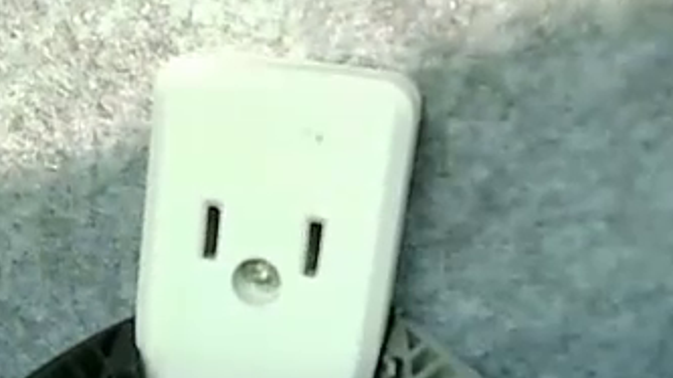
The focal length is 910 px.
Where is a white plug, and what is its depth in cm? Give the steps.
Pixel: (279, 158)
Endpoints: (140, 274), (391, 297)
Apparent span = √((391 − 140)² + (297 − 274)²) = 252 px
True span ≈ 3.3 cm
Depth = focal length × true span / apparent span = 910 × 3.3 / 252 = 11.9 cm
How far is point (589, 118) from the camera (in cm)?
11.6
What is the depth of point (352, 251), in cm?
11.3
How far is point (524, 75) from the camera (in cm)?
11.8
